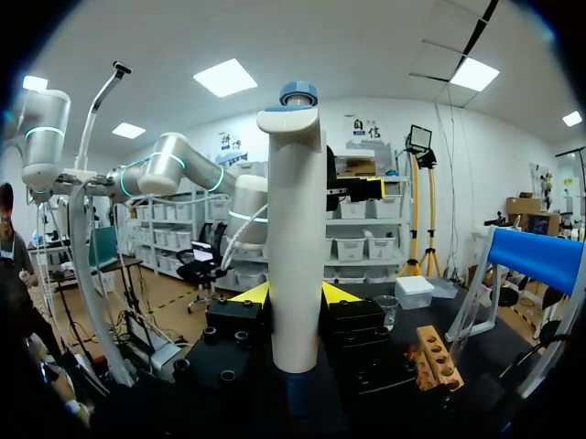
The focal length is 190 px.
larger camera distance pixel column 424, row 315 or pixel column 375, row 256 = Pixel column 375, row 256
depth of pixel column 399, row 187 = 2.10 meters
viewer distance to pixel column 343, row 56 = 1.46 meters
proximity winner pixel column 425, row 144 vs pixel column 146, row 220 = Pixel column 425, row 144
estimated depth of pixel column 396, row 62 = 1.40 meters
